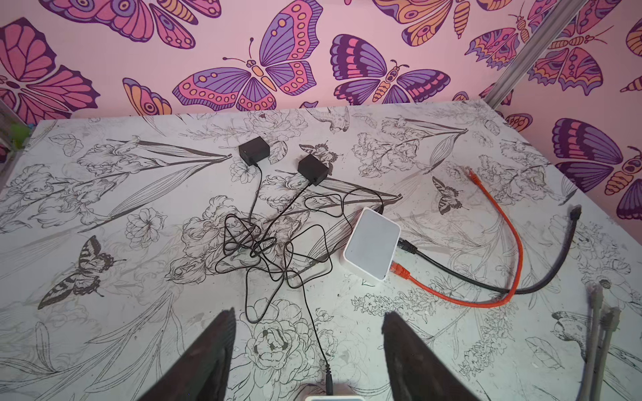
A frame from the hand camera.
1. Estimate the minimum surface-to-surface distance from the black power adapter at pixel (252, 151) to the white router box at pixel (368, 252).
Approximately 20.2 cm
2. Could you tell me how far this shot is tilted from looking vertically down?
Approximately 36 degrees
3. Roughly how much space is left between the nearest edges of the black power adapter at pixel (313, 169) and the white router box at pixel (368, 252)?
Approximately 9.0 cm
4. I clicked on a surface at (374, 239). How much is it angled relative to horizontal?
Approximately 1 degree
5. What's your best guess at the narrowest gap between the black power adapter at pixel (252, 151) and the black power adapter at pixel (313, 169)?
Approximately 6.2 cm
